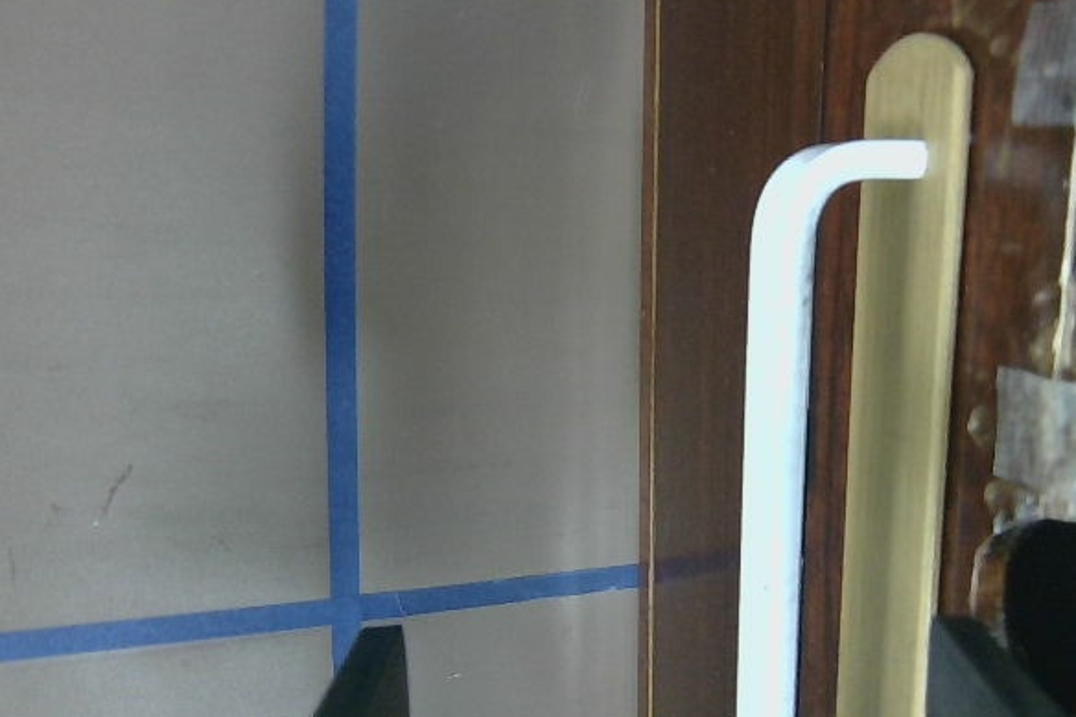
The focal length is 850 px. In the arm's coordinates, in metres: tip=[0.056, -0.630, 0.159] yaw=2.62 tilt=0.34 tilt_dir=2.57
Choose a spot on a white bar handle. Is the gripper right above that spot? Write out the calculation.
White bar handle: at (774, 476)
Going straight down, the gripper lands at: (486, 440)
Error right in the image ≈ 0.026 m
Error up in the image ≈ 0.027 m (as if seen from straight overhead; perspective puts the point's pixel below the landing spot)
Image right, in the arm's axes = (cos(yaw), sin(yaw)) = (cos(2.62), sin(2.62)) = (-0.867, 0.498)
Image up, in the arm's axes = (-sin(yaw), cos(yaw)) = (-0.498, -0.867)
Move = error right × image right + error up × image up = 0.026 × (-0.867, 0.498) + 0.027 × (-0.498, -0.867) = (-0.036, -0.010) m
Goal = tip + move = (0.056, -0.630) + (-0.036, -0.010) = (0.020, -0.640) m
Distance to move = √((-0.036)² + (-0.010)²) = 0.037 m
Lined up (within 0.02 m)? 0.037 ≥ 0.02, so no
